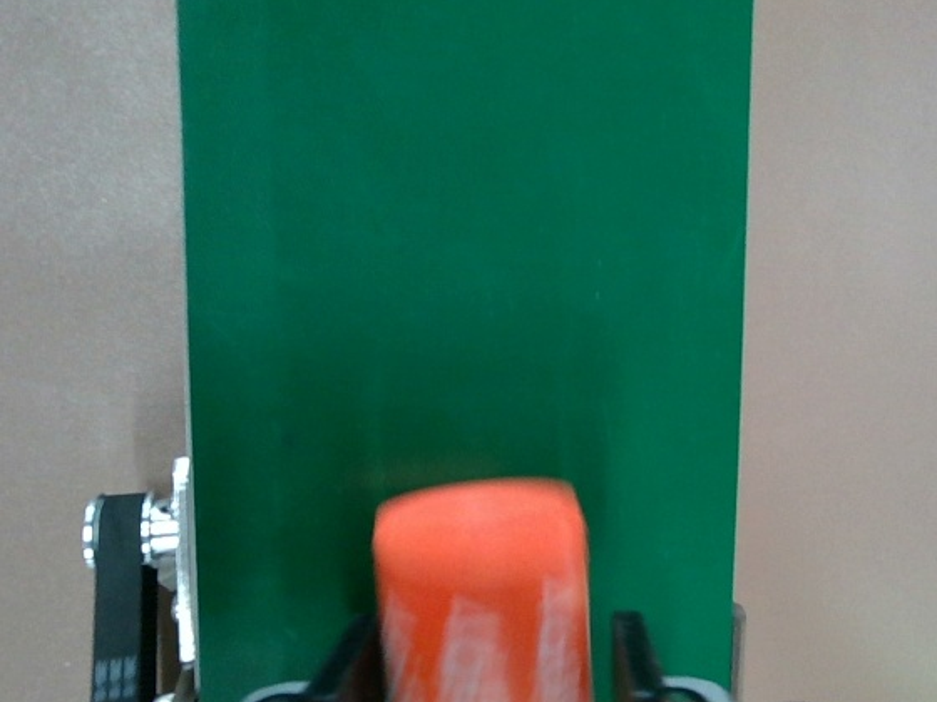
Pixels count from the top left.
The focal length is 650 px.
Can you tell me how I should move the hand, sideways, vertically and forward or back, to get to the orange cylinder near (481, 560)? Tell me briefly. Shift 0.000 meters left, 0.037 meters up and 0.044 meters back.
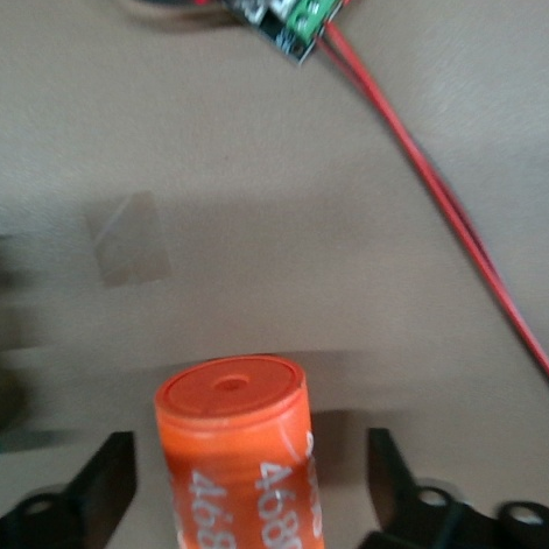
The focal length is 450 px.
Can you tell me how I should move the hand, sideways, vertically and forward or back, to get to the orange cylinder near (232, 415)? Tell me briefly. Shift 0.002 meters left, 0.030 meters up and 0.045 meters back.
